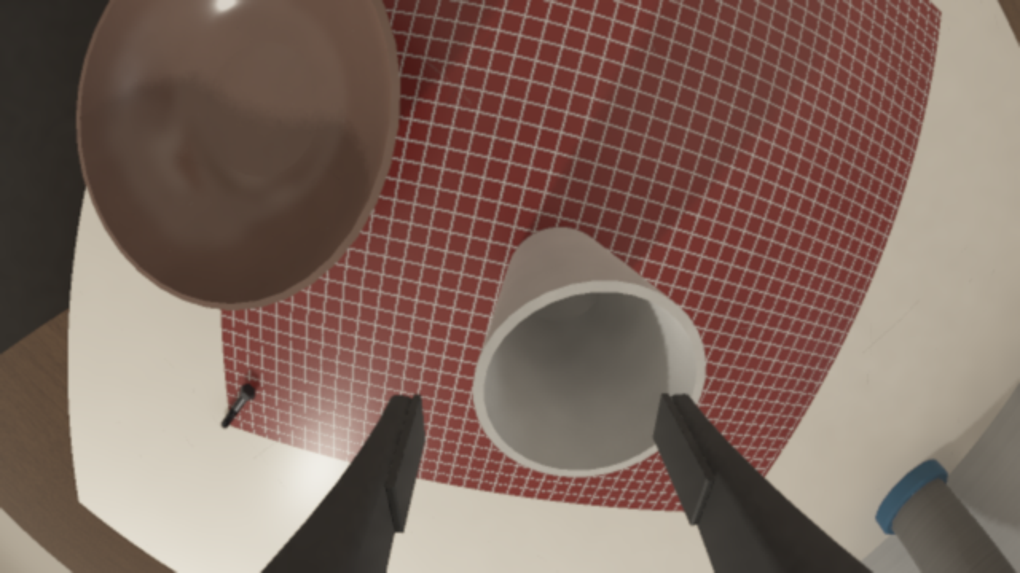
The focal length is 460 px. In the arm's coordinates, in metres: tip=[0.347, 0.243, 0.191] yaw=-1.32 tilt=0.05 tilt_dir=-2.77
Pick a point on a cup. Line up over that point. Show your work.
Cup: at (580, 358)
Going straight down, the gripper lands at: (525, 277)
Offset right in the image: about 0.023 m
Offset up in the image: about -0.026 m
Image right, in the arm's axes = (cos(yaw), sin(yaw)) = (cos(-1.32), sin(-1.32)) = (0.248, -0.969)
Image up, in the arm's axes = (-sin(yaw), cos(yaw)) = (0.969, 0.248)
Move = offset right * image right + offset up * image up = 0.023 * (0.248, -0.969) + (-0.026) * (0.969, 0.248) = (-0.019, -0.029) m
Goal = tip + move = (0.347, 0.243) + (-0.019, -0.029) = (0.328, 0.214) m
Distance to move = sqrt((-0.019)^2 + (-0.029)^2) = 0.035 m
Lined up to begin with (within 0.02 m)? 0.035 >= 0.02, so no
